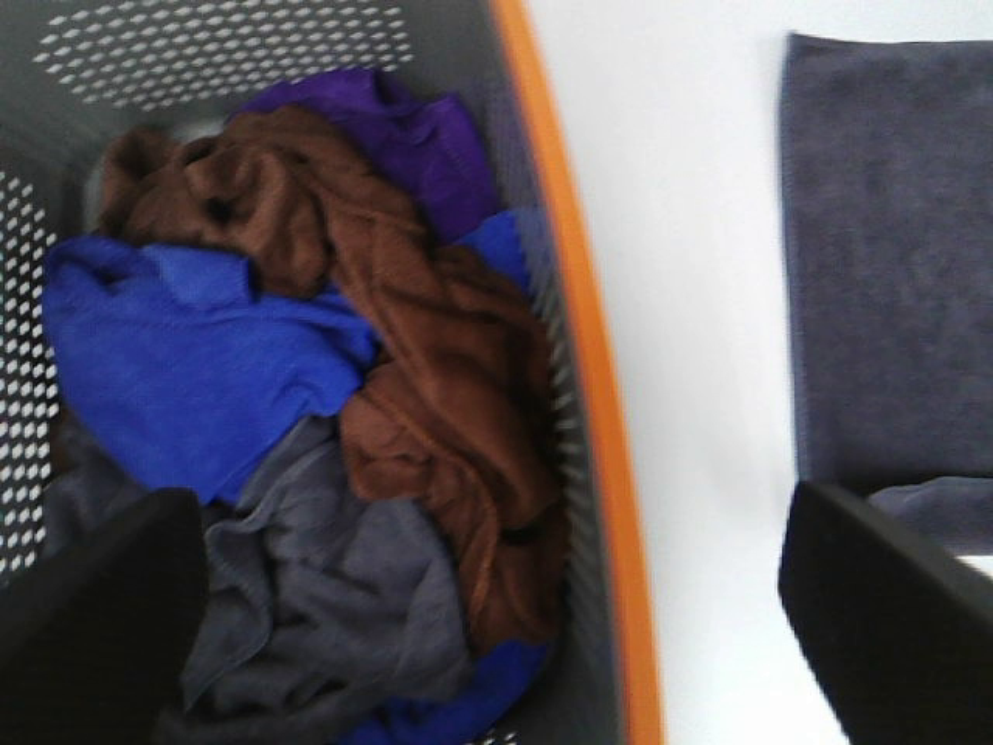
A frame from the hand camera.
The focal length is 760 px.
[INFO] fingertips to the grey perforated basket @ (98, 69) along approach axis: 29 cm.
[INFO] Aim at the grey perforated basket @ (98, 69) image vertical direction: Up.
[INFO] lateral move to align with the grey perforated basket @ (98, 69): Left by 18 cm.
